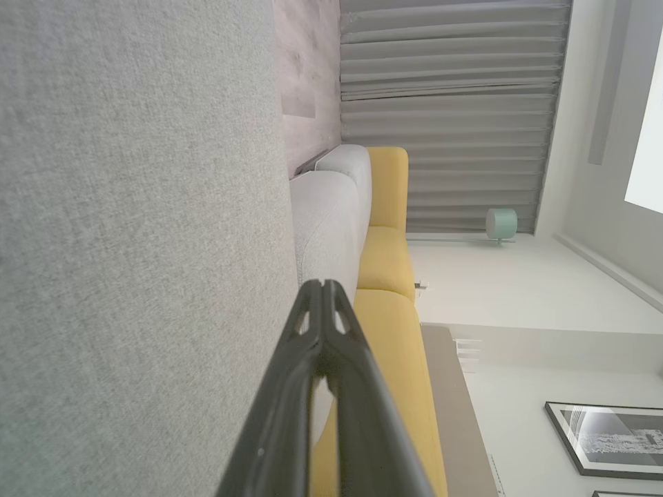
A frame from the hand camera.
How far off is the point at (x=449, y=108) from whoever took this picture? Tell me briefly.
Looks like 334.2 centimeters.
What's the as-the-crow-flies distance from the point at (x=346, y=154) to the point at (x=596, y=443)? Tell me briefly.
My estimate is 194.9 centimeters.
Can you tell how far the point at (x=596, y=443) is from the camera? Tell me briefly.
I'd say 148.5 centimeters.
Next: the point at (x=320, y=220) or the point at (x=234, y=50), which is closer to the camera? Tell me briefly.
It's the point at (x=234, y=50).
